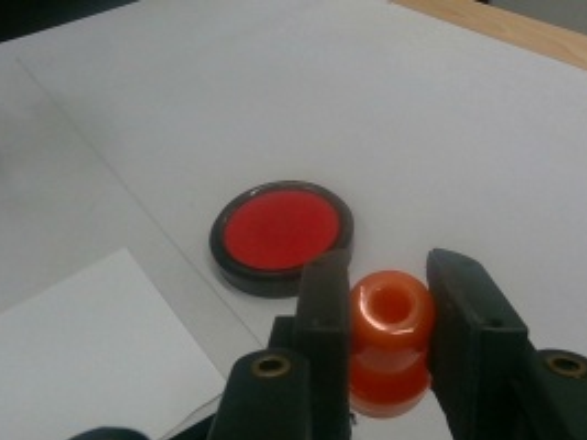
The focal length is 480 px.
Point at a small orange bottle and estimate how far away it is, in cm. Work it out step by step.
Location: (390, 300)
Edge pixels: (392, 271), (392, 416)
Size in the image = 416 - 271 = 145 px
Physical size: about 2.9 cm
Distance = focal length * physical size / size in the image = 480 * 2.9 / 145 = 9.6 cm
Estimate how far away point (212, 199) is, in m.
0.268
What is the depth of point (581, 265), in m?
0.219
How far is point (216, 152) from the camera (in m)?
0.299
